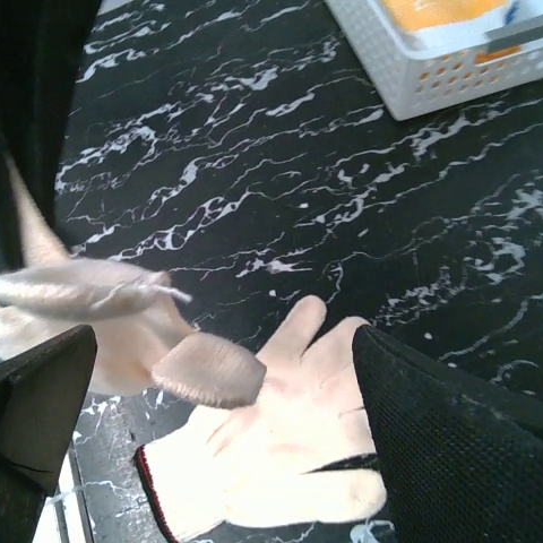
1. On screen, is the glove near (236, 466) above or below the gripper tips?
The glove near (236, 466) appears below the gripper tips in the camera image.
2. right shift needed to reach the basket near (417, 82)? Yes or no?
Yes
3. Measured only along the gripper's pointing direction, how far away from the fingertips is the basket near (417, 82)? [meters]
Around 0.295 meters forward.
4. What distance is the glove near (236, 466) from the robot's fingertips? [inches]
8.0 inches from the fingertips.
